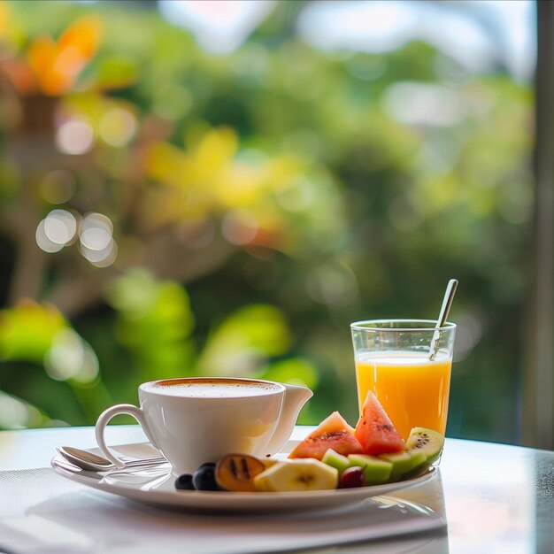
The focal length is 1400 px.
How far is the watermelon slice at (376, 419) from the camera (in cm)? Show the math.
Endpoints: (367, 393), (402, 451)
Real span ~ 4.4 cm
Span in pixels = sqrt((402 - 367)**2 + (451 - 393)**2) = 68 px
Distance from the camera = focal length * real span / span in pixels = 1400 * 4.4 / 68 = 90.6 cm
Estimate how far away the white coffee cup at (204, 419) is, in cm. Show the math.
Endpoints: (95, 431), (298, 418)
Real span ~ 13.3 cm
Span in pixels = sqrt((298 - 95)**2 + (431 - 418)**2) = 203 px
Distance from the camera = focal length * real span / span in pixels = 1400 * 13.3 / 203 = 91.7 cm
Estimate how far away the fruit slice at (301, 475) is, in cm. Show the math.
Endpoints: (253, 479), (338, 476)
Real span ~ 5.2 cm
Span in pixels = sqrt((338 - 253)**2 + (479 - 476)**2) = 85 px
Distance from the camera = focal length * real span / span in pixels = 1400 * 5.2 / 85 = 85.6 cm
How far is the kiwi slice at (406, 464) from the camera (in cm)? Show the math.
Endpoints: (381, 457), (426, 460)
Real span ~ 2.9 cm
Span in pixels = sqrt((426 - 381)**2 + (460 - 457)**2) = 45 px
Distance from the camera = focal length * real span / span in pixels = 1400 * 2.9 / 45 = 90.2 cm
